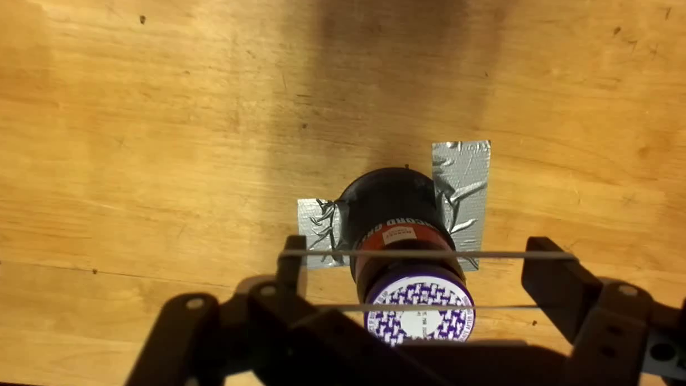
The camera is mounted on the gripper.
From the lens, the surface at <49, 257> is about 37.6 cm away.
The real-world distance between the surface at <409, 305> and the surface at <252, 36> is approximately 22.4 cm.
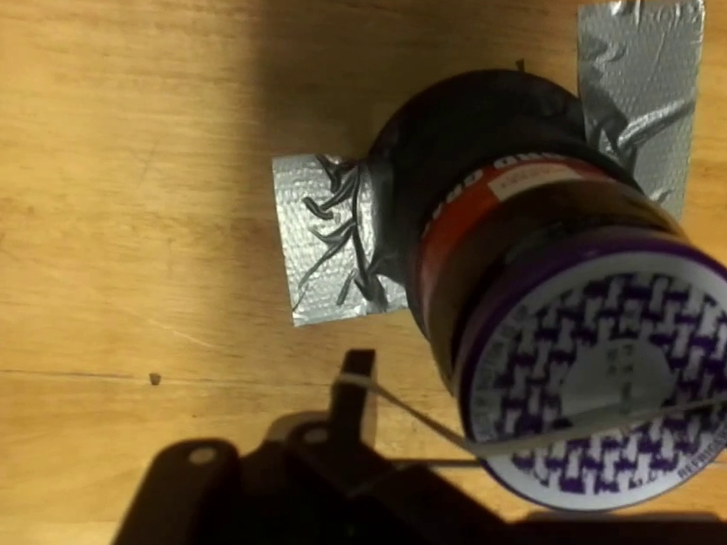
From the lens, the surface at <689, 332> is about 12.8 cm away.
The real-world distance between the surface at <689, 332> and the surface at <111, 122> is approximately 20.3 cm.
